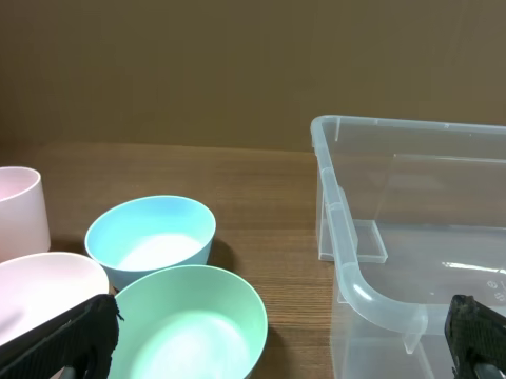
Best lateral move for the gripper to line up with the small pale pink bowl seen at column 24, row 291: left.
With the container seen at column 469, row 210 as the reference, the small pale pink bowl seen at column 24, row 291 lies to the left in the picture.
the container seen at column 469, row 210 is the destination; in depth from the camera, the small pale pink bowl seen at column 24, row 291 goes farther
